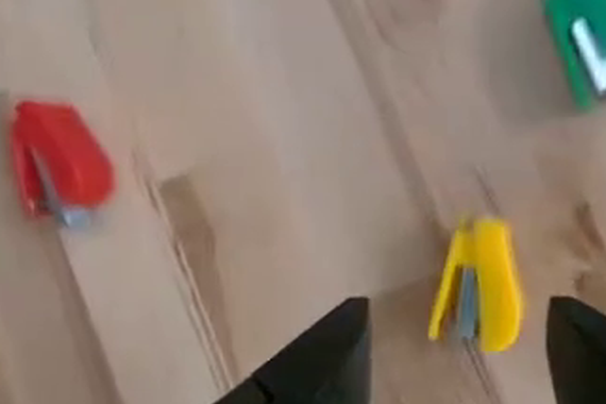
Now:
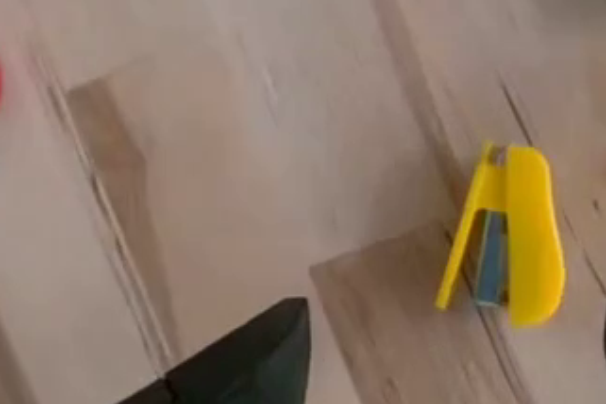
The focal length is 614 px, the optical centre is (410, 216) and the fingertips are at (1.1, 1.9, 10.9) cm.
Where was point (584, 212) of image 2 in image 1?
[542, 267]
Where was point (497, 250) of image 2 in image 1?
[471, 295]
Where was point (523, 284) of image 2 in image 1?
[490, 320]
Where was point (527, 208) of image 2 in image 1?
[492, 262]
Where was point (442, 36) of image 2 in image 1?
[431, 140]
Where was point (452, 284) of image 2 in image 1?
[439, 321]
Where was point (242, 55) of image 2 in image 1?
[286, 157]
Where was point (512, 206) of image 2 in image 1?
[481, 261]
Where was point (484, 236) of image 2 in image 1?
[462, 285]
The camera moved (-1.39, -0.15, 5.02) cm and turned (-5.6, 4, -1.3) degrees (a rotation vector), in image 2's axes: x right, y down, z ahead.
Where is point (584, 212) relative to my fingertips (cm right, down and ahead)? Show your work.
In image 1: (542, 267)
Lens distortion: small
Corrected for the turn = (542, 267) rotated by (5.6, -4, 1.3) degrees = (497, 209)
Disparity in x = 497 - 584 = -87 px
Pixels from centre = 497 - 410 = 87 px
Depth = (focal length · move right - pixels from centre · move ahead) / disparity = (614 · (-1.39) - 87 · 5.02) / (-87) = (-853.46 - 436.74) / (-87) = -1290.2 / (-87) = 14.8 cm
Right of the camera = (x - centre x) · depth / focal length = (584 - 410) · 14.8 / 614 = 4.2 cm
Down from the camera = (y - centre y) · depth / focal length = (212 - 216) · 14.8 / 614 = -0.1 cm
Offset = (right, down, depth) - fingertips = (4.2, -0.1, 14.8) - (1.1, 1.9, 10.9) = (3.1, -2.0, 3.9) cm
Is that point where the fingertips would close? no
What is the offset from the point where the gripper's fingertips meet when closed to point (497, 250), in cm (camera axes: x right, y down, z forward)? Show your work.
In image 1: (471, 295)
Lens distortion: small
Corrected for the turn = (471, 295) rotated by (5.6, -4, 1.3) degrees = (426, 235)
Disparity in x = 426 - 497 = -71 px
Pixels from centre = 426 - 410 = 16 px
Depth = (focal length · move right - pixels from centre · move ahead) / disparity = (614 · (-1.39) - 16 · 5.02) / (-71) = (-853.46 - 80.32) / (-71) = -933.78 / (-71) = 13.2 cm
Right of the camera = (x - centre x) · depth / focal length = (497 - 410) · 13.2 / 614 = 1.9 cm
Down from the camera = (y - centre y) · depth / focal length = (250 - 216) · 13.2 / 614 = 0.7 cm
Offset = (right, down, depth) - fingertips = (1.9, 0.7, 13.2) - (1.1, 1.9, 10.9) = (0.8, -1.2, 2.3) cm
Is that point where the fingertips would close? no
